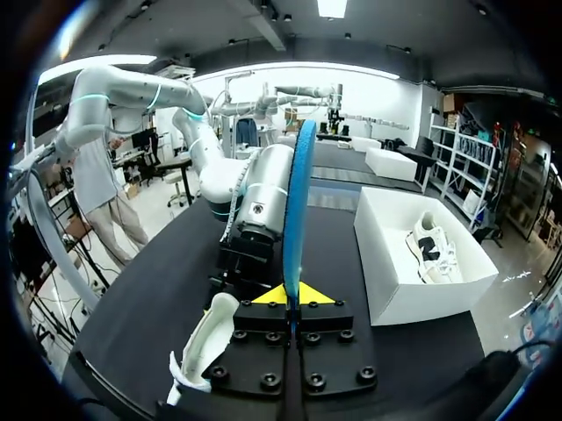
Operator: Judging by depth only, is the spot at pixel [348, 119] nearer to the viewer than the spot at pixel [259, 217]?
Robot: no
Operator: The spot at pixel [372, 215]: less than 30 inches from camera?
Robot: yes
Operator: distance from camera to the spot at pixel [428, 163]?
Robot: Looks like 99.9 inches.
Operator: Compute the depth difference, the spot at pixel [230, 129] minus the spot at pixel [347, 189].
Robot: By about 28.7 inches.
